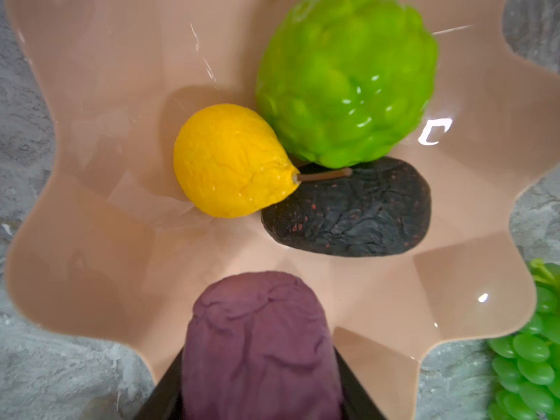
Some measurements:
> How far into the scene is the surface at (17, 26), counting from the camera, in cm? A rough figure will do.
Roughly 6 centimeters from the viewpoint.
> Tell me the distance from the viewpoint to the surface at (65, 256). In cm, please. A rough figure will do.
Estimated at 8 centimeters.
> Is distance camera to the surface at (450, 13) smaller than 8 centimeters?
no
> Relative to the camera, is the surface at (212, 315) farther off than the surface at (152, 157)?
no
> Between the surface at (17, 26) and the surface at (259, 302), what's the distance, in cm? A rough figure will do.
Looks like 11 centimeters.
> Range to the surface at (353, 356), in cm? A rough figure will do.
Around 15 centimeters.
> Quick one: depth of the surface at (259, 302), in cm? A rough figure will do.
Close to 7 centimeters.
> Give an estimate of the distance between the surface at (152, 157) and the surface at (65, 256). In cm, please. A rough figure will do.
I'd say 5 centimeters.
